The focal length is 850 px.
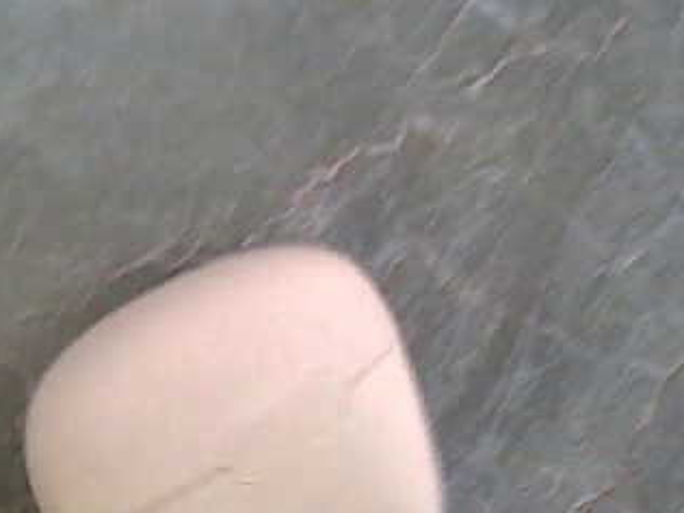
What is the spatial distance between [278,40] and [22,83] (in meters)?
0.032

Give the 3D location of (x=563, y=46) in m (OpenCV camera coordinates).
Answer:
(0.033, -0.031, 0.134)

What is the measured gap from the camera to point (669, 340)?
0.149m

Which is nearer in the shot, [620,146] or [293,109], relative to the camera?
[293,109]

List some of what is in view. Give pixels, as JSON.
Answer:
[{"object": "rounded white case", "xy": [234, 477]}]

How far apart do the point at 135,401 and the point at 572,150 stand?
0.273 feet

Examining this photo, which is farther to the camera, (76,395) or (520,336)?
(520,336)

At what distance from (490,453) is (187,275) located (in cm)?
5.9

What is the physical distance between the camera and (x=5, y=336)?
0.092 m

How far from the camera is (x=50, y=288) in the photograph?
0.094 m

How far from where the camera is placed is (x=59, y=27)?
9.5cm

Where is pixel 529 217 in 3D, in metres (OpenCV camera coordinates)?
(0.028, -0.006, 0.131)

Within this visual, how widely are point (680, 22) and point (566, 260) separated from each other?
0.046 meters

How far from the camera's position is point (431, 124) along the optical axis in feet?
0.399

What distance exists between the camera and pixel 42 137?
0.094m

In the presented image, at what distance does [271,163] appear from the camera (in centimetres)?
10.9

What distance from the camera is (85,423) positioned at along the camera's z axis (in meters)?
0.081

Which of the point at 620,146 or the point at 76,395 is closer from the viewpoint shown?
the point at 76,395
